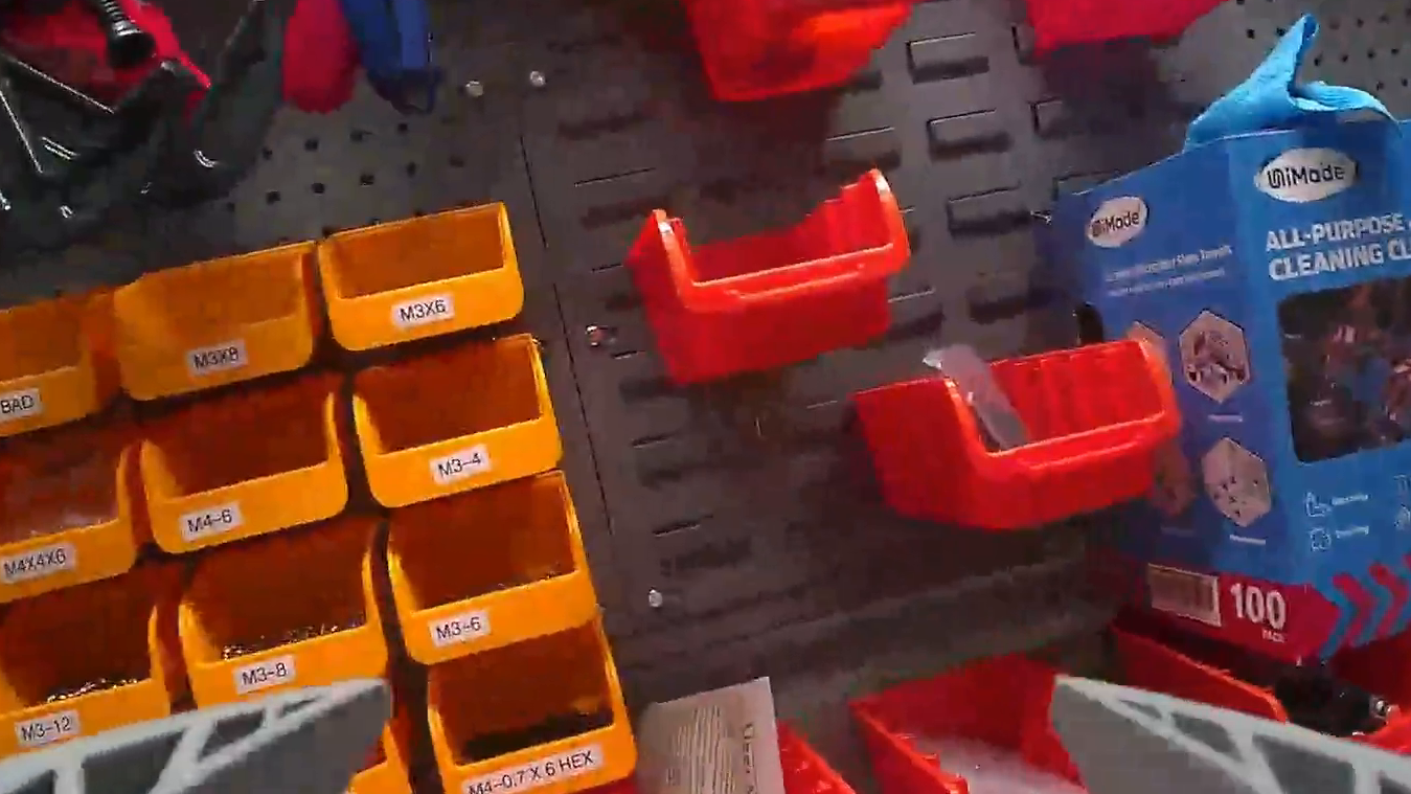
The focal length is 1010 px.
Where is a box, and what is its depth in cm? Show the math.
Pixel: (1325, 276)
Edge pixels: (1271, 130), (1354, 644)
Size in the image = √((1354 - 1271)² + (644 - 130)²) = 521 px
True size ≈ 23.3 cm
Depth = focal length · true size / size in the image = 1010 · 23.3 / 521 = 45.2 cm
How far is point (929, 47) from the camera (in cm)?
61.5
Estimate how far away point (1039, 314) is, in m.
0.615
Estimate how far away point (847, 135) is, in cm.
60.3
